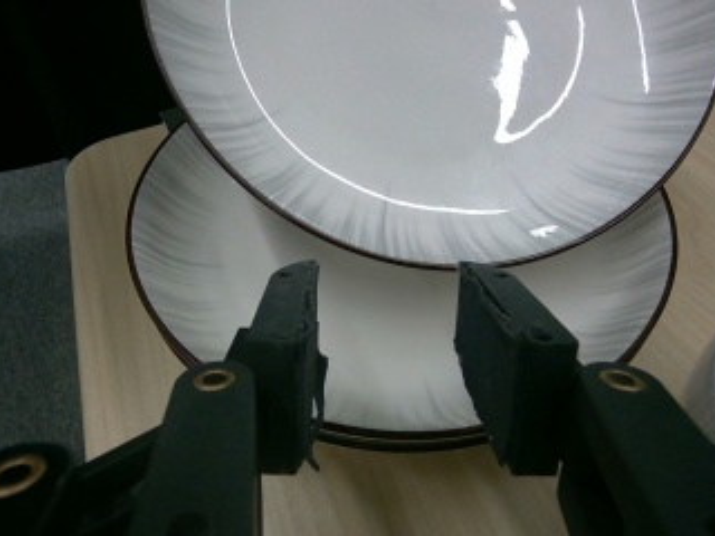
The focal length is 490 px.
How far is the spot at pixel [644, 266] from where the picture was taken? The depth is 0.148 m.
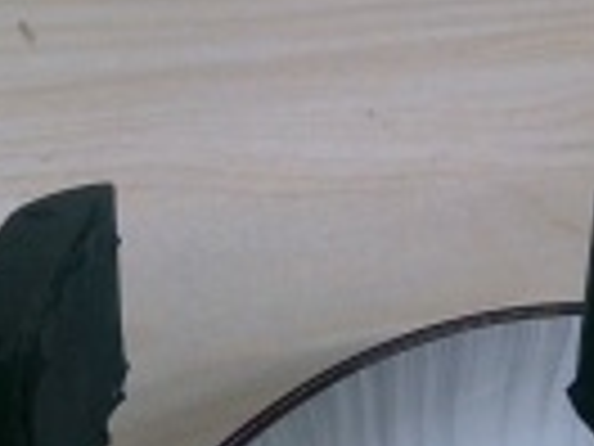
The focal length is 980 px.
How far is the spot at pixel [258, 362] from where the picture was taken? The depth is 0.171 m.
